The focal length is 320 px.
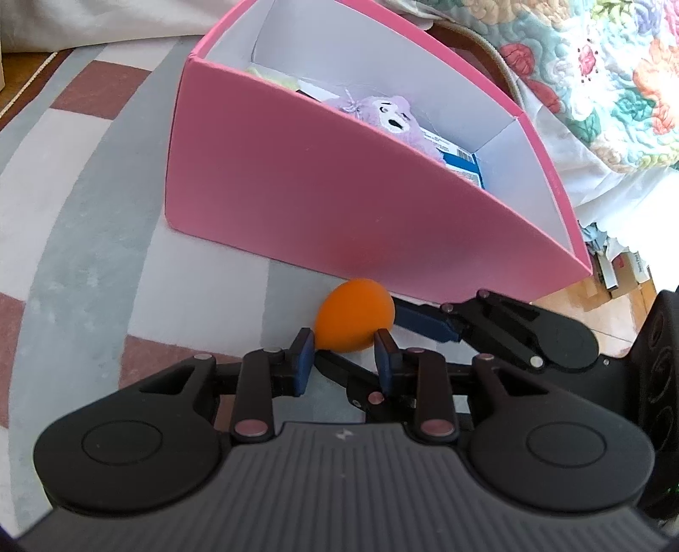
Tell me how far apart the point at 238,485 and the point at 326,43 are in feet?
1.004

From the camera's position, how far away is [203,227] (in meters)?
0.157

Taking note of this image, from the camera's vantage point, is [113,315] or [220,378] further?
[113,315]

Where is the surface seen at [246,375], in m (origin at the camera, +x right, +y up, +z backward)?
(-0.027, -0.032, -0.083)

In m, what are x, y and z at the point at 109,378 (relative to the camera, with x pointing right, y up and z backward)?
(-0.111, -0.055, -0.113)

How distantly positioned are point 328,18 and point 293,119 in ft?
0.658

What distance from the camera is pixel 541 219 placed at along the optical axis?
9.74 inches

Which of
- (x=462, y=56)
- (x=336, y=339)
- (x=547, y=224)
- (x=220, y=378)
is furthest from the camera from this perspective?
(x=462, y=56)

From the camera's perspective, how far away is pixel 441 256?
0.569ft

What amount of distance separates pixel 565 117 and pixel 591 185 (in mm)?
131

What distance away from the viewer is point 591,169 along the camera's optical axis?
324mm

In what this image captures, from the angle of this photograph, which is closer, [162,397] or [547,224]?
[162,397]

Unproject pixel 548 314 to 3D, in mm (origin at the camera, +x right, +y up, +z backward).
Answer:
(120, -30, -154)

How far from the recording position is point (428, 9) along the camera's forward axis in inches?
9.91

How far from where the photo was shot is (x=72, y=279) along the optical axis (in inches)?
4.69

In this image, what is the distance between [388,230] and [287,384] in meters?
0.088

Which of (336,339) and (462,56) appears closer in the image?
(336,339)

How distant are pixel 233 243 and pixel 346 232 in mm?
66

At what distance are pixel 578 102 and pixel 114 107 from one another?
1.513ft

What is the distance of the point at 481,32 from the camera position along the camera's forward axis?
0.827 ft

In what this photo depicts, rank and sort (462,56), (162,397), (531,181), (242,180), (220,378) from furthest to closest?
(462,56), (531,181), (242,180), (220,378), (162,397)

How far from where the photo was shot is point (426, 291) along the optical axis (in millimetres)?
220

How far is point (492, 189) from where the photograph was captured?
0.313 metres
